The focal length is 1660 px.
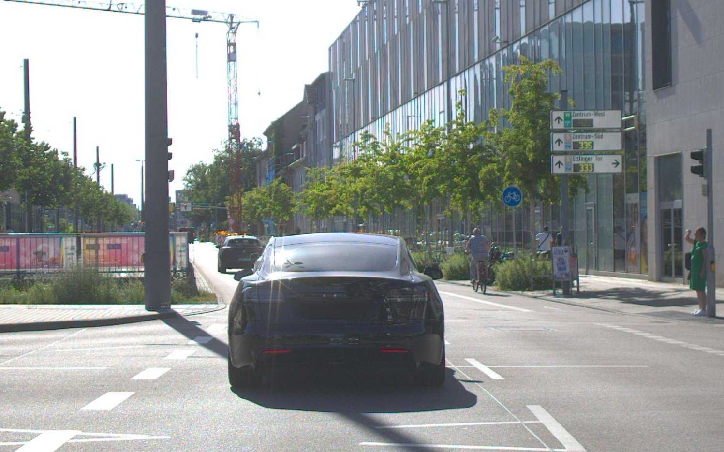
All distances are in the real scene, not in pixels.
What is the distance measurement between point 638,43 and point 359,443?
41.4 m

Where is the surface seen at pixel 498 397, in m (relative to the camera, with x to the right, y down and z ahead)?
(1.19, 1.48, 14.43)

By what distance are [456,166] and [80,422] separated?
4546 centimetres

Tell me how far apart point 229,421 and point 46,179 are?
6423cm

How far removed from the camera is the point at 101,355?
782 inches

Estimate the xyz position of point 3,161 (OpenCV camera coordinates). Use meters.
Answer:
(-12.11, -2.18, 55.78)

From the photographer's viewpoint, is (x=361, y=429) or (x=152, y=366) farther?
(x=152, y=366)

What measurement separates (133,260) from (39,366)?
19.5 m

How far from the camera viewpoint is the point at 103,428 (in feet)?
40.1

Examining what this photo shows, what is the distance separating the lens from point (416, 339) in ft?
46.1

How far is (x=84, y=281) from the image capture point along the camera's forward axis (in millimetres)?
34527

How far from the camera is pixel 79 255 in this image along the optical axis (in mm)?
37468

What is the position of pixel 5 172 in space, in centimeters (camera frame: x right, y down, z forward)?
(-1410, -209, 6527)

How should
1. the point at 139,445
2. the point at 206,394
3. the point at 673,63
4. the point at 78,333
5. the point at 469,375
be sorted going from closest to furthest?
the point at 139,445, the point at 206,394, the point at 469,375, the point at 78,333, the point at 673,63

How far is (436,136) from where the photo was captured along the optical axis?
67.7 meters

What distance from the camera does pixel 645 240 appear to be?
50.6m

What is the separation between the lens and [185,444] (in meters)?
11.2

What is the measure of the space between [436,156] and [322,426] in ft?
181

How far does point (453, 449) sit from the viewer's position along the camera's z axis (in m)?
11.0

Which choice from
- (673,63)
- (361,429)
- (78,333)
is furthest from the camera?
(673,63)

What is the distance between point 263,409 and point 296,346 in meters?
0.67

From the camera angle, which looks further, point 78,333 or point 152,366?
point 78,333
